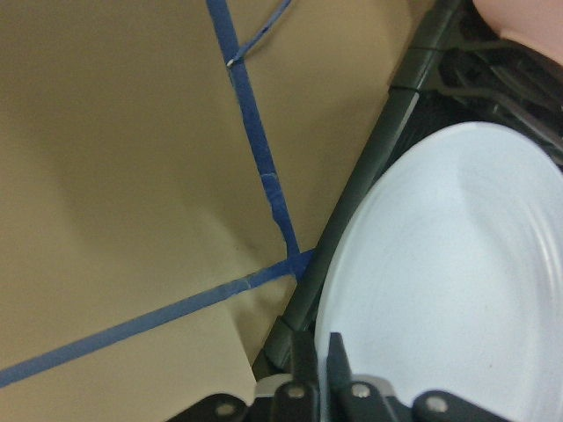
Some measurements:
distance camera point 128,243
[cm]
22.2
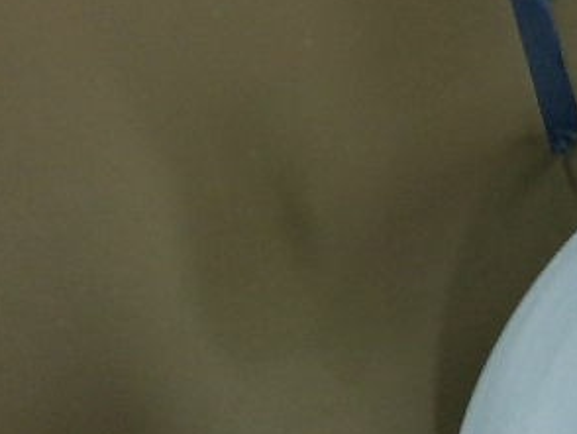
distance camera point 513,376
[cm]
21.9
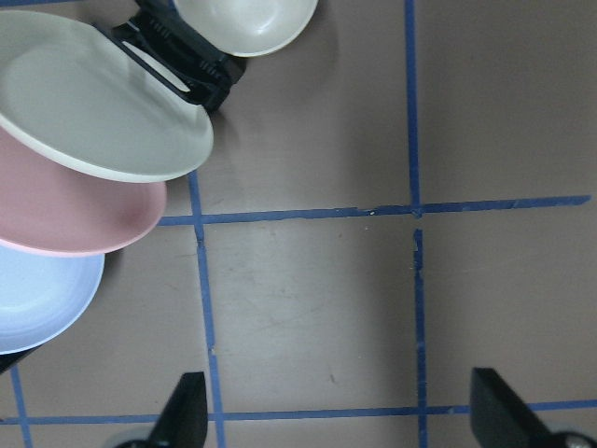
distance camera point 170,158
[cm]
38.6
